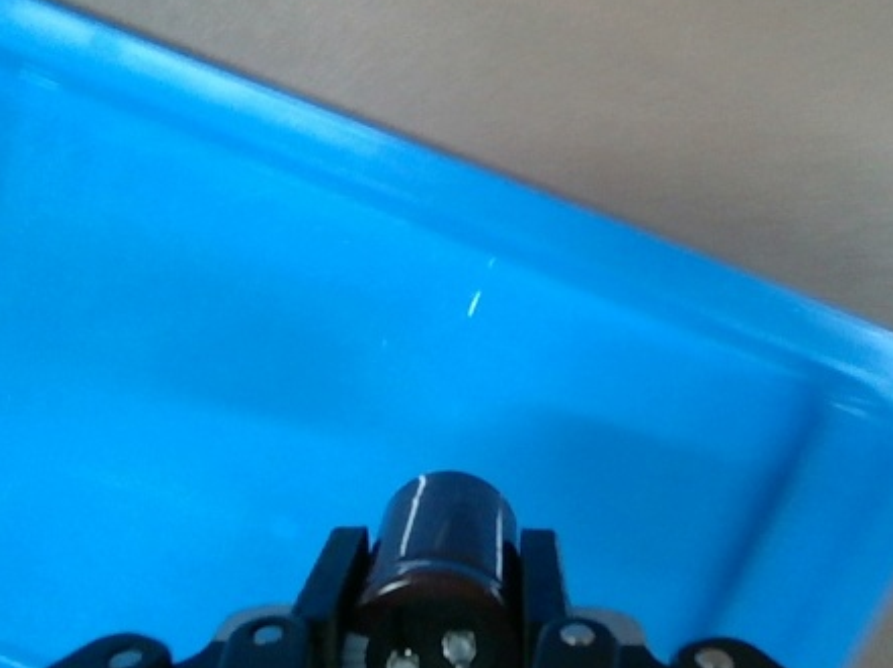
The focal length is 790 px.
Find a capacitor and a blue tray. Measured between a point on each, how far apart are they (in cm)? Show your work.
Capacitor: at (432, 646), depth ≈ 13.0 cm
Blue tray: at (167, 312), depth ≈ 23.9 cm
Gap across the image ≈ 10.4 cm
Depth gap = 23.9 - 13.0 = 10.9 cm
Total distance = sqrt(gap across the image^2 + depth gap^2) = sqrt(10.4^2 + 10.9^2) = 15.1 cm
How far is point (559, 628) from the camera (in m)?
0.119
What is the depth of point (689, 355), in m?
0.233
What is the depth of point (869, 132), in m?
0.217
